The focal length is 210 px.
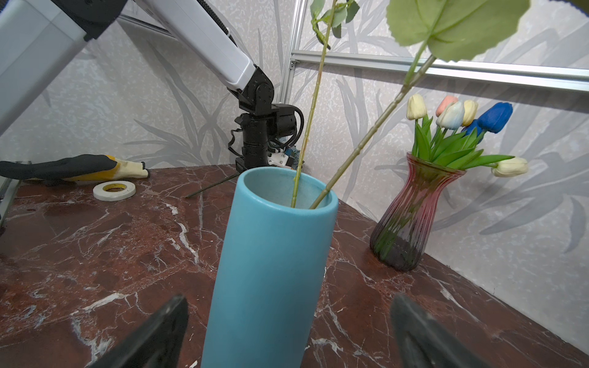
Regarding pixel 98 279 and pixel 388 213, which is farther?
pixel 388 213

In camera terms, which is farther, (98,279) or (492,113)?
(492,113)

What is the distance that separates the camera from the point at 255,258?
4.84 inches

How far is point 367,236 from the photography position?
52.4 centimetres

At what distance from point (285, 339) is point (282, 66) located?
34.31 inches

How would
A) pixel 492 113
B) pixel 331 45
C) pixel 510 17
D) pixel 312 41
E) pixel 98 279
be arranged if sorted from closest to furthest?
pixel 510 17
pixel 98 279
pixel 492 113
pixel 331 45
pixel 312 41

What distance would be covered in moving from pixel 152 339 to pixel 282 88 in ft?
2.919

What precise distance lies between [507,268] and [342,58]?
2.115ft

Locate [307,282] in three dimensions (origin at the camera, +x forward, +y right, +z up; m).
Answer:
(0.132, 0.013, -0.058)

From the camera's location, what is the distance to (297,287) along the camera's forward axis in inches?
5.06

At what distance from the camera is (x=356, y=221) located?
580mm

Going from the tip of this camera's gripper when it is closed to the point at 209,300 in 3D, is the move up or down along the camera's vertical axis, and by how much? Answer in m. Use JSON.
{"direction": "down", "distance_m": 0.102}

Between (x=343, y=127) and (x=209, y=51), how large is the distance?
1.593 ft

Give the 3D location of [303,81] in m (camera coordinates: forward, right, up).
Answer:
(0.803, 0.065, 0.377)

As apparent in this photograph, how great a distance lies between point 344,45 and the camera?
0.665 m

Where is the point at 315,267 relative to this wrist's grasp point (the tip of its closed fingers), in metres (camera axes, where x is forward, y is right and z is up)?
(0.037, 0.019, 0.002)

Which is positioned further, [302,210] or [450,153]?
[450,153]

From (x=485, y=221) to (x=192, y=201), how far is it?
2.203 feet

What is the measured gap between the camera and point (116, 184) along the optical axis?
18.68 inches

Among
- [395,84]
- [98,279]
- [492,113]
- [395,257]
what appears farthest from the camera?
[395,84]

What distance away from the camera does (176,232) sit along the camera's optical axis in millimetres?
397

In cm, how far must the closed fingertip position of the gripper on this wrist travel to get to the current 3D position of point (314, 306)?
6.6

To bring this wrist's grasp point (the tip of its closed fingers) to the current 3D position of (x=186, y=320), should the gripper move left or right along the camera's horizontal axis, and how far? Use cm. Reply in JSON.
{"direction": "left", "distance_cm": 4.4}

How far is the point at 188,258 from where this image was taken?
0.351 meters

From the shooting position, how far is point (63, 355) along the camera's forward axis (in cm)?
21.0

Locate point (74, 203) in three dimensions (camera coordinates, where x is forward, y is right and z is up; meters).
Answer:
(0.405, -0.416, -0.033)

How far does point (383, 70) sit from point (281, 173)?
0.549 metres
